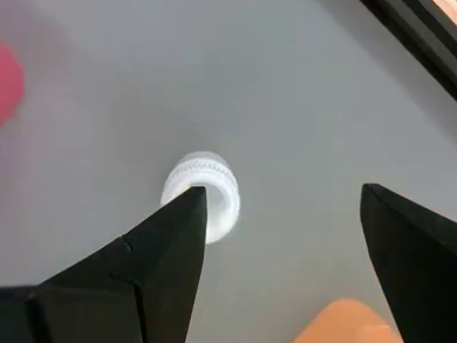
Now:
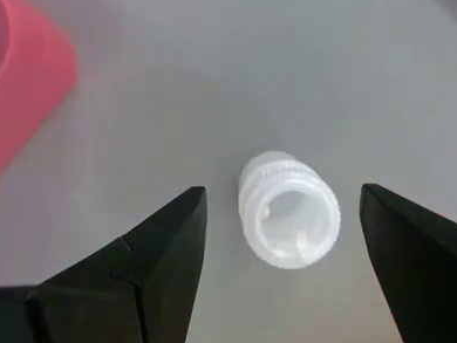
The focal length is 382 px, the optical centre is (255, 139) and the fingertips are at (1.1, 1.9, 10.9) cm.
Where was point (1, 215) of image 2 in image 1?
out of view
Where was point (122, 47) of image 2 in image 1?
[62, 63]
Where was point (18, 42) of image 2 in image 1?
out of view
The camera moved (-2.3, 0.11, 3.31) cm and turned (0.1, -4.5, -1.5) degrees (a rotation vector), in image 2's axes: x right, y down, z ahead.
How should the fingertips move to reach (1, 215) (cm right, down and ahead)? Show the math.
Match in image 1: out of view, so can't triangulate
Estimated depth ≈ 17.4 cm
Right of the camera = (x - centre x) · depth / focal length = (1 - 255) · 17.4 / 382 = -11.6 cm
Down from the camera = (y - centre y) · depth / focal length = (215 - 139) · 17.4 / 382 = 3.5 cm
Offset = (right, down, depth) - fingertips = (-11.6, 3.5, 17.4) - (1.1, 1.9, 10.9) = (-12.7, 1.6, 6.5) cm
Between the fingers? no
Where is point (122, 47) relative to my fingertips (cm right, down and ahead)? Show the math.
Match in image 1: (62, 63)
Lens distortion: small, but the shift is too small to rely on once the turn is undone
Estimated depth ≈ 17.1 cm
Right of the camera = (x - centre x) · depth / focal length = (122 - 255) · 17.1 / 382 = -6.0 cm
Down from the camera = (y - centre y) · depth / focal length = (47 - 139) · 17.1 / 382 = -4.1 cm
Offset = (right, down, depth) - fingertips = (-6.0, -4.1, 17.1) - (1.1, 1.9, 10.9) = (-7.1, -6.0, 6.2) cm
Between the fingers? no
